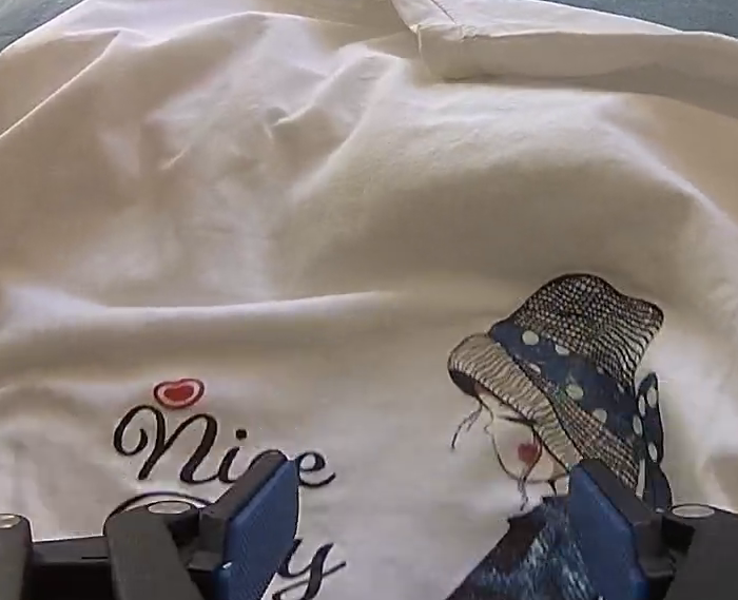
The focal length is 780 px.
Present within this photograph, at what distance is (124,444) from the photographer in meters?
0.215

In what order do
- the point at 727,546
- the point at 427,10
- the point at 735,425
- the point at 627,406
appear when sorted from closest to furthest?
the point at 727,546, the point at 735,425, the point at 627,406, the point at 427,10

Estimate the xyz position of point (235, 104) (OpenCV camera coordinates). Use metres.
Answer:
(-0.052, -0.074, 0.291)

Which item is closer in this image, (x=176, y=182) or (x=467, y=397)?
(x=467, y=397)

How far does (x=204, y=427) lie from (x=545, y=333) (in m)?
0.099

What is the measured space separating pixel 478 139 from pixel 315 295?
2.76 inches

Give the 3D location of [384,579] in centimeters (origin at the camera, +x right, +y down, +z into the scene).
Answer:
(0.3, 6.7, 18.1)

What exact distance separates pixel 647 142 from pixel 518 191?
0.045 m

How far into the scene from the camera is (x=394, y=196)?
24.7 centimetres

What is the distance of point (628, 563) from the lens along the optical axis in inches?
3.75

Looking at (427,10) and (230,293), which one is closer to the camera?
(230,293)

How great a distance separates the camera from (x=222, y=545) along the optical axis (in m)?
0.099

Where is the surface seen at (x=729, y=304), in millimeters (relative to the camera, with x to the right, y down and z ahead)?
(89, 1, 180)

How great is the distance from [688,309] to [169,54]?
229 millimetres

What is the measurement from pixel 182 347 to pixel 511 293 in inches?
3.88

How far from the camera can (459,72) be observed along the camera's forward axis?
28.5cm

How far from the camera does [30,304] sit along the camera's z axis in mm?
258

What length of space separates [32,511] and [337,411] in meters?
0.094

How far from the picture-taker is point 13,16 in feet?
1.491

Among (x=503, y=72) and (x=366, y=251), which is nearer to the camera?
(x=366, y=251)

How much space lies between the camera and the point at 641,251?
20.4 cm

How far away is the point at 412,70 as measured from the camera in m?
0.291

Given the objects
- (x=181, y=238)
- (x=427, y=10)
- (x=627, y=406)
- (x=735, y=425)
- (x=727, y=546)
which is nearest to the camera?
(x=727, y=546)
